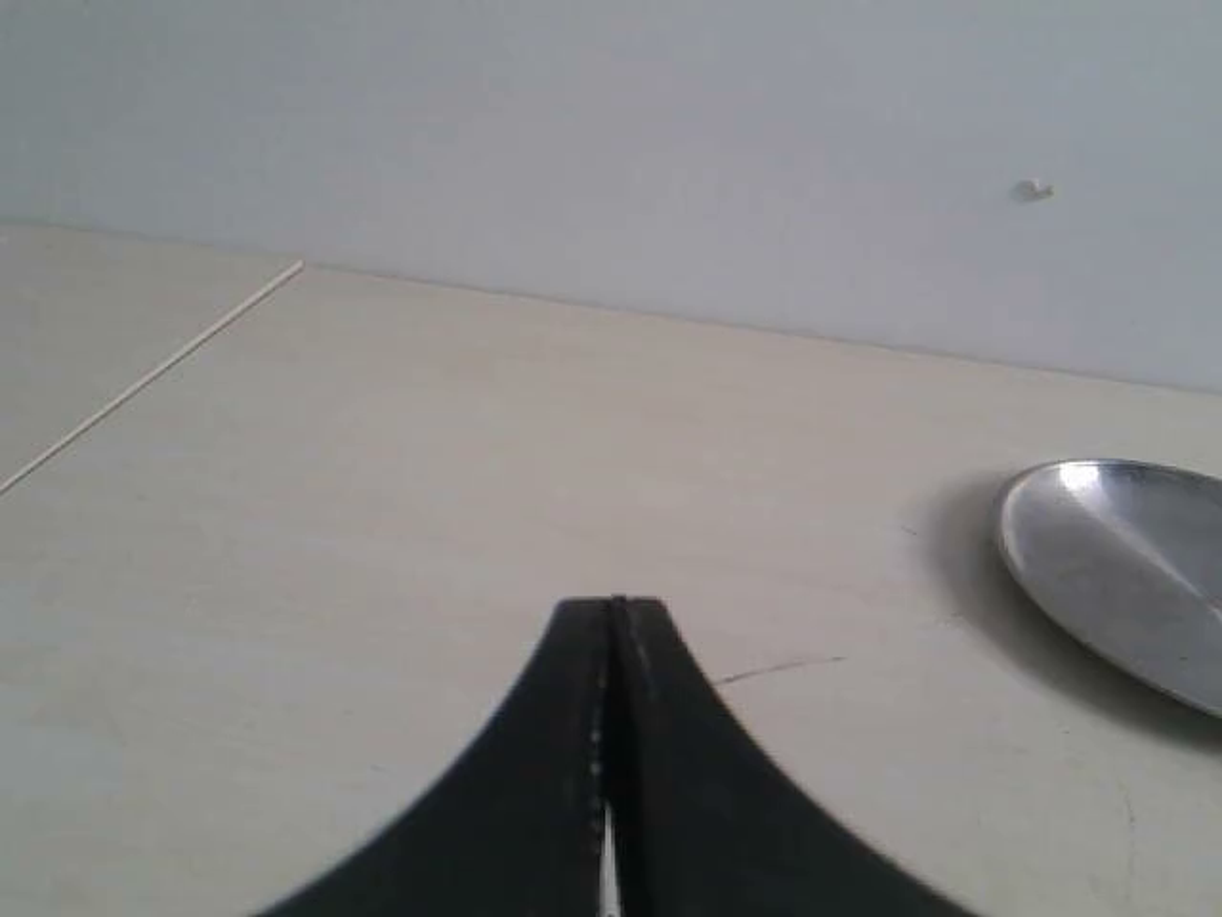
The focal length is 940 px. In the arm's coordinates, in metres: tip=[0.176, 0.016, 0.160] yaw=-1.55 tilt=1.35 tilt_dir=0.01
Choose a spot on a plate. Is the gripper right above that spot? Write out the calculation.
Plate: pixel (1127, 570)
Going straight down, the gripper lands: below the image
Gap right in the image ≈ 0.268 m
Gap up in the image ≈ 0.268 m
Image right, in the arm's axes = (cos(yaw), sin(yaw)) = (cos(-1.55), sin(-1.55)) = (0.021, -1.000)
Image up, in the arm's axes = (-sin(yaw), cos(yaw)) = (1.000, 0.021)
Move = gap right · image right + gap up · image up = 0.268 · (0.021, -1.000) + 0.268 · (1.000, 0.021) = (0.274, -0.262) m
Goal = tip + move = (0.176, 0.016) + (0.274, -0.262) = (0.450, -0.246) m
Length of the move = √(0.274² + (-0.262)²) = 0.379 m
Lined up (within 0.02 m)? 0.379 ≥ 0.02, so no
